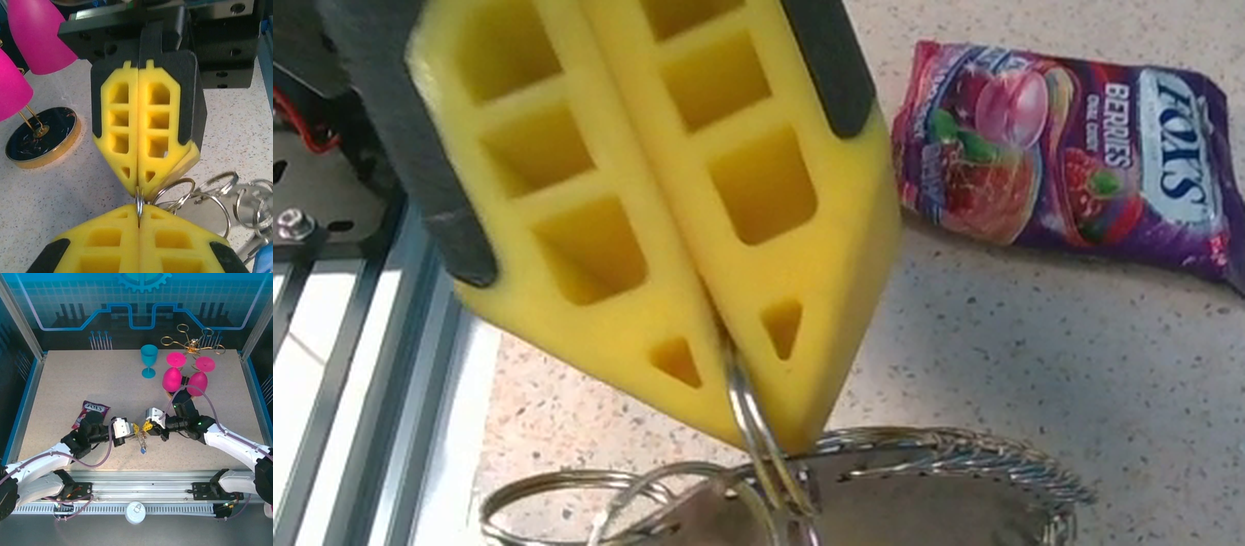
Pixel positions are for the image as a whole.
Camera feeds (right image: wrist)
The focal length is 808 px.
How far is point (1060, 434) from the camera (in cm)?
29.7
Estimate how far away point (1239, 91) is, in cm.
42.2
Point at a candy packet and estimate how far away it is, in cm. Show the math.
Location: (1073, 156)
Endpoints: (897, 116), (1237, 189)
Size in pixels = sqrt((1237 - 897)^2 + (189 - 116)^2) = 348 px
Real size: about 15.6 cm
Distance = focal length * real size / size in pixels = 808 * 15.6 / 348 = 36.2 cm
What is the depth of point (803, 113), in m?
0.088
